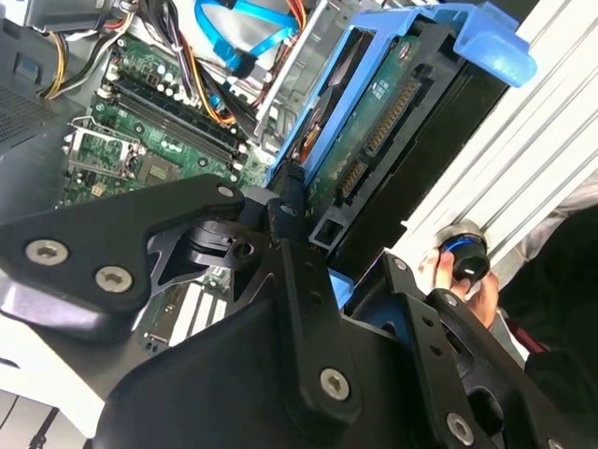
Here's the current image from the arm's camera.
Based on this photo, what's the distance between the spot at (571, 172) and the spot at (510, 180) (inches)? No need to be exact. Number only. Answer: 3
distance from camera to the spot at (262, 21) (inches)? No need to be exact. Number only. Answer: 14
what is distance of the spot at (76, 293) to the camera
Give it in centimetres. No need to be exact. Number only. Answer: 6
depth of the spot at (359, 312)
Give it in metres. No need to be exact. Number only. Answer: 0.12
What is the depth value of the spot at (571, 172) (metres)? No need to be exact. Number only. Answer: 0.45
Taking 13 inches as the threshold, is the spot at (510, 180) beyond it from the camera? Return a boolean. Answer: true
